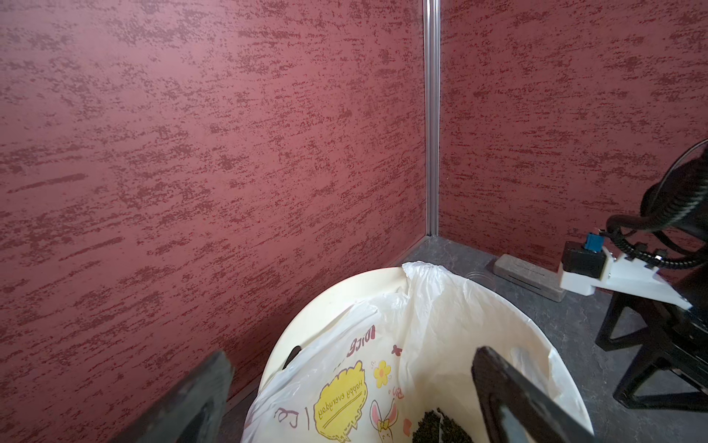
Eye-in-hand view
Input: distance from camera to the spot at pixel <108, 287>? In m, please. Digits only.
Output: 0.355
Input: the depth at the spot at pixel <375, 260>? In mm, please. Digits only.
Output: 784
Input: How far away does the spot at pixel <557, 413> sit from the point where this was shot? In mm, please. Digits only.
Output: 64
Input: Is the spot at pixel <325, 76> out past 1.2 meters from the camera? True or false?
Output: False
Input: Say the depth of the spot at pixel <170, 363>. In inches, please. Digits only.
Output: 17.3
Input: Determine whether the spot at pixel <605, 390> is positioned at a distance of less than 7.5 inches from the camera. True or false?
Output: False
